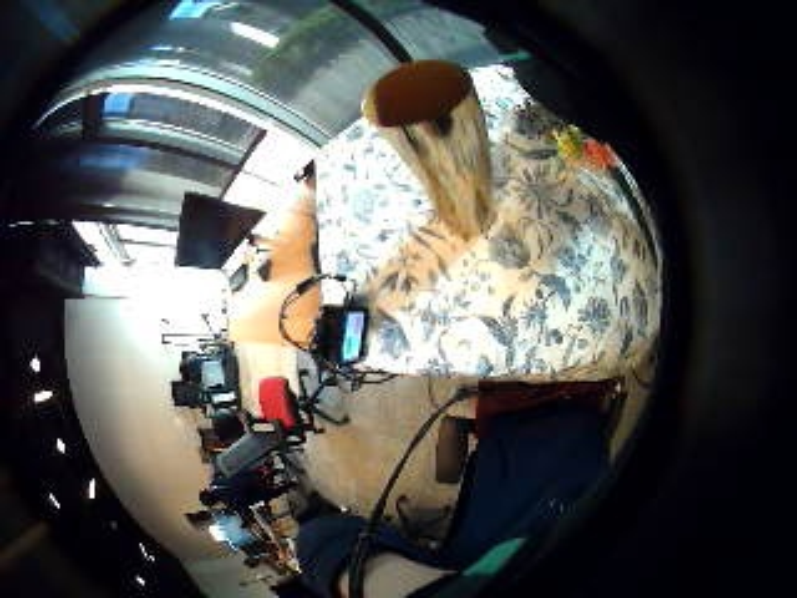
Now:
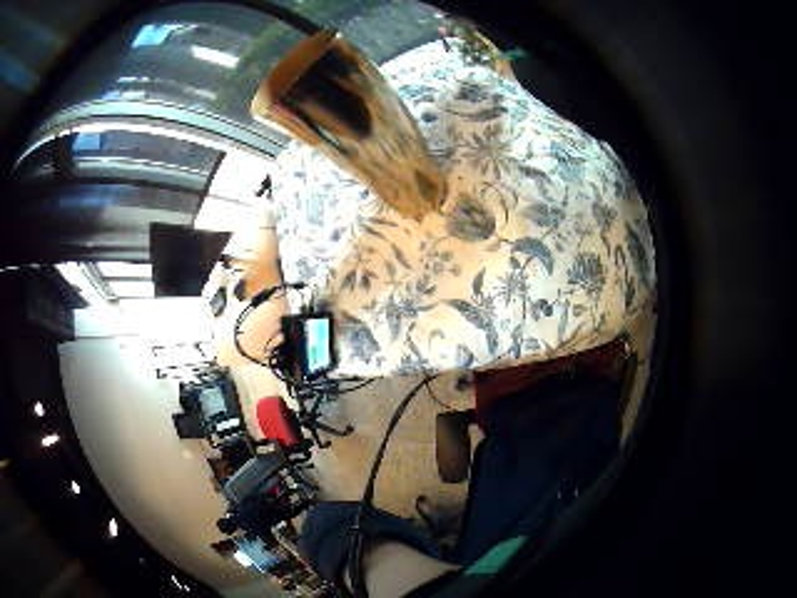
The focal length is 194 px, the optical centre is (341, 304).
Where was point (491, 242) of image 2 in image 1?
[524, 273]
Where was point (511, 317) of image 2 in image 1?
[529, 339]
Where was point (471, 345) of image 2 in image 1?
[492, 357]
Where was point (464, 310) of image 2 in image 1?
[491, 326]
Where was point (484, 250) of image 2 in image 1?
[517, 278]
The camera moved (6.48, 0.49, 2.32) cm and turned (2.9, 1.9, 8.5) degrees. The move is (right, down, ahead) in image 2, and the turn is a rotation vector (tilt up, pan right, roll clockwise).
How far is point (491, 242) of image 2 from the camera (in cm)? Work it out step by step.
Same point in image 1: (524, 273)
Lens distortion: too large to triangulate
Estimated depth ~ 21.6 cm
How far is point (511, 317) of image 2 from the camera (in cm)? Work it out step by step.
Same point in image 1: (529, 339)
Lens distortion: too large to triangulate
Estimated depth ~ 20.3 cm
